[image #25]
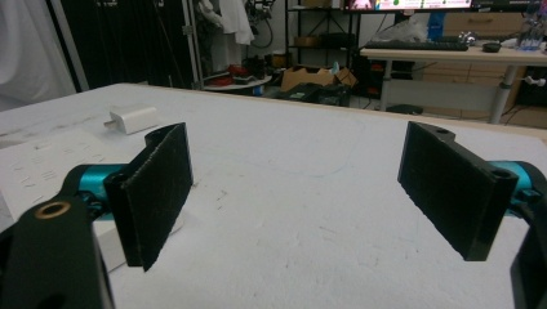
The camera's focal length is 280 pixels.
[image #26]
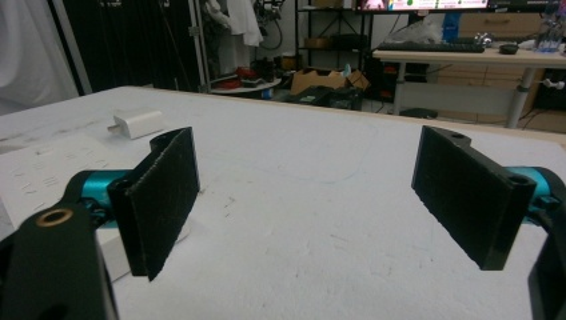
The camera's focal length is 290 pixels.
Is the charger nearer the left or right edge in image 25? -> Left.
